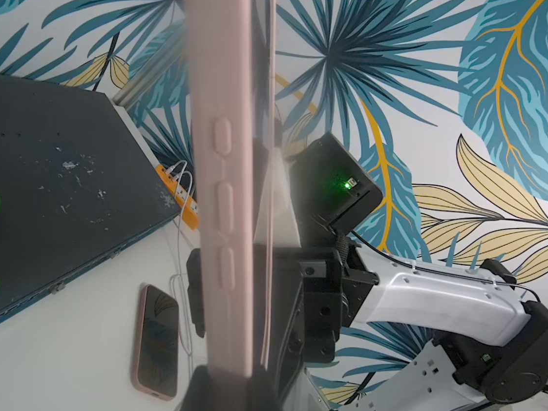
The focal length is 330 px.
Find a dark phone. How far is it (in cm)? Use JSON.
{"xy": [158, 316], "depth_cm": 50.5}
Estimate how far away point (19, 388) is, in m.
0.315
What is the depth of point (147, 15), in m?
0.674
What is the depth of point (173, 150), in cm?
86.1
